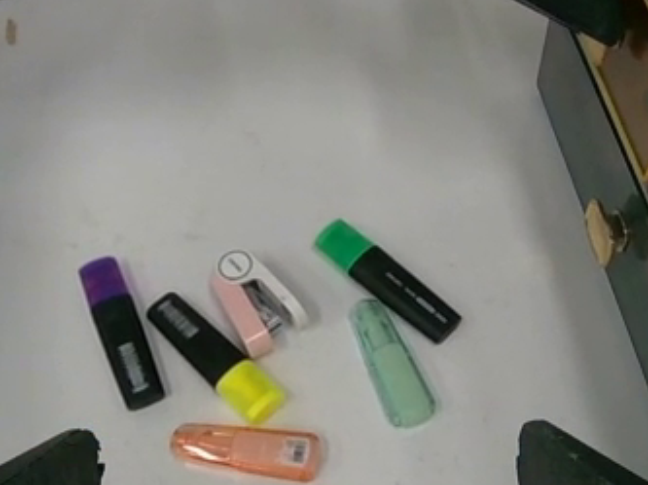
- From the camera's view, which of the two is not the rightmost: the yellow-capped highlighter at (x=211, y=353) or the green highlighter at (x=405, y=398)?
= the yellow-capped highlighter
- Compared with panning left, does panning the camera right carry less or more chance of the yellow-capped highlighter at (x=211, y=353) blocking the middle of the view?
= less
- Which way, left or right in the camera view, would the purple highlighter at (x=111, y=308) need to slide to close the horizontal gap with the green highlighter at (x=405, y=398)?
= right
